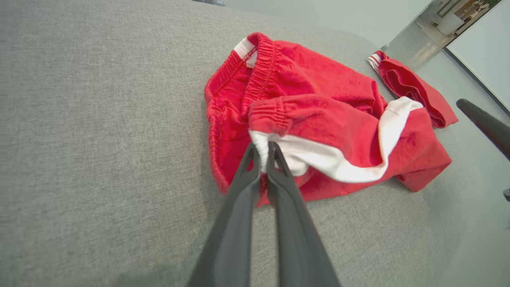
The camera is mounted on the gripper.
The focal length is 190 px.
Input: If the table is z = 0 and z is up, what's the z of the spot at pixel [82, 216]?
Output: 0.0 cm
